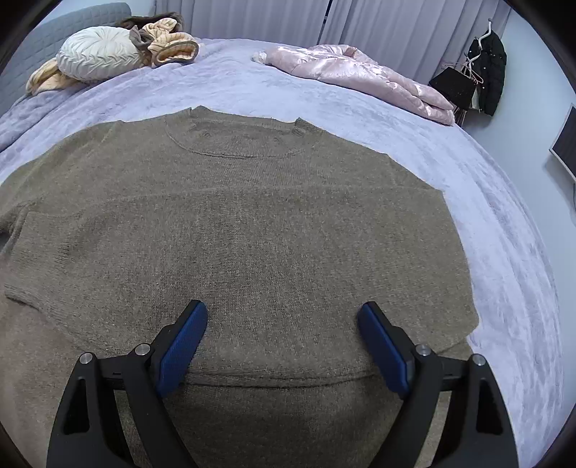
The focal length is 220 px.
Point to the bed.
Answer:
[486, 202]

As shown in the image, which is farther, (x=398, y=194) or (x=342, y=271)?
(x=398, y=194)

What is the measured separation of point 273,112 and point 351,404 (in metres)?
0.303

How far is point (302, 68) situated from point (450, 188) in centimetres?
45.6

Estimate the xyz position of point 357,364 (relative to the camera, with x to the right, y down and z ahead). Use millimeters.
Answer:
(39, 62, 100)

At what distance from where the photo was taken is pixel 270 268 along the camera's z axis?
4.89 inches

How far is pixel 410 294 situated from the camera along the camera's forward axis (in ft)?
0.409

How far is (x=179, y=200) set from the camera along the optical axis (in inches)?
5.59

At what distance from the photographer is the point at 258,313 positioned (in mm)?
109

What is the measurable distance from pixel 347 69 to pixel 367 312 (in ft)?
1.876

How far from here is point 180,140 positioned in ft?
0.597

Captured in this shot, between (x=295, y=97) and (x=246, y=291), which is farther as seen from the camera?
(x=295, y=97)

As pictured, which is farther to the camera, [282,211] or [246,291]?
[282,211]

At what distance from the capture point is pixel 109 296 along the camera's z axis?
0.097 meters

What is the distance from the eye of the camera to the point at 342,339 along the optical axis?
0.350 ft

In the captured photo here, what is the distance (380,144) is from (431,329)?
235mm

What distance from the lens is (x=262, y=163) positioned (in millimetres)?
177

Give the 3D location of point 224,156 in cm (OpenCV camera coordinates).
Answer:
(-5.0, -7.7, 17.6)
